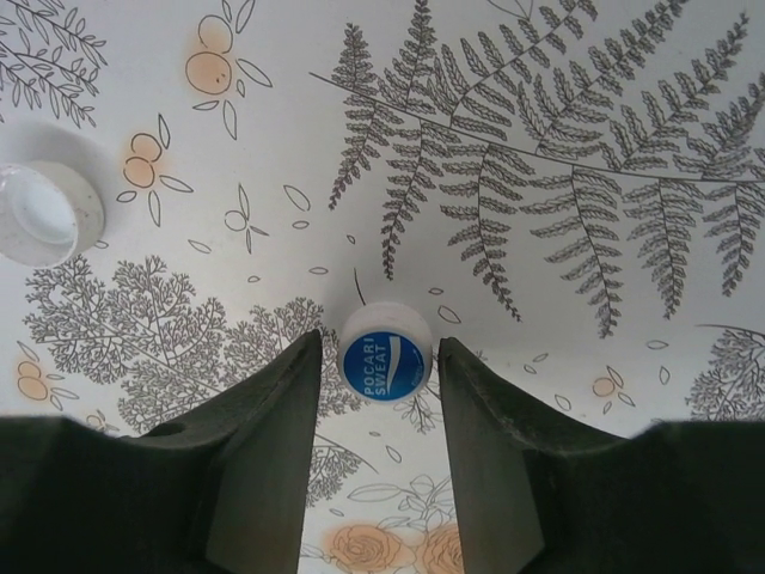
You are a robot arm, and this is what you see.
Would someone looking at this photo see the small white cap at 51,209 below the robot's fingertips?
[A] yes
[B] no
B
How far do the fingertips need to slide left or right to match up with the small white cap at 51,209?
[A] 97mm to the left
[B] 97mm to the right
A
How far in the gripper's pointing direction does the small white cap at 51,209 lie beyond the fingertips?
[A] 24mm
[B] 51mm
A
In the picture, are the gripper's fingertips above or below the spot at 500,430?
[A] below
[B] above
B
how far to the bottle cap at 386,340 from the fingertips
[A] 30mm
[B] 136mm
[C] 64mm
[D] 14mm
D
